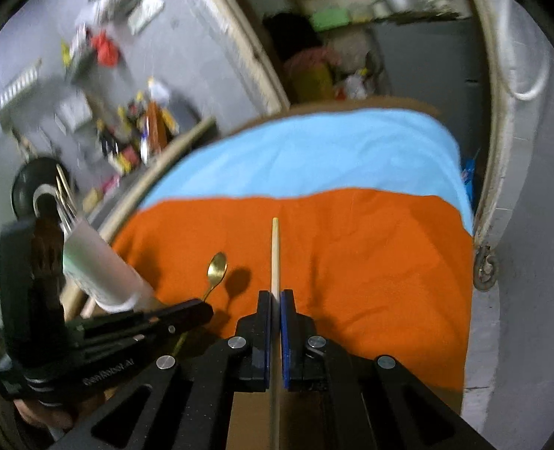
Locate a spoon with one point. Not visible? Then just say "not visible". -> 217,266
